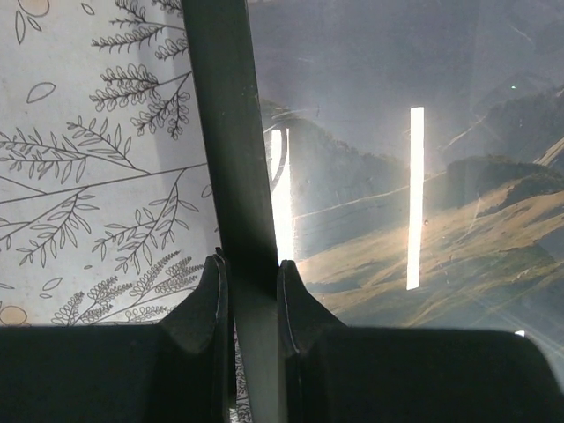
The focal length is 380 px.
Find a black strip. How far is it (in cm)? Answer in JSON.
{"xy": [217, 24], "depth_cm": 13.2}
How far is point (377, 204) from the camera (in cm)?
17.0
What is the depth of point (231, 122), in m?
0.141
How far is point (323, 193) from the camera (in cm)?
16.4
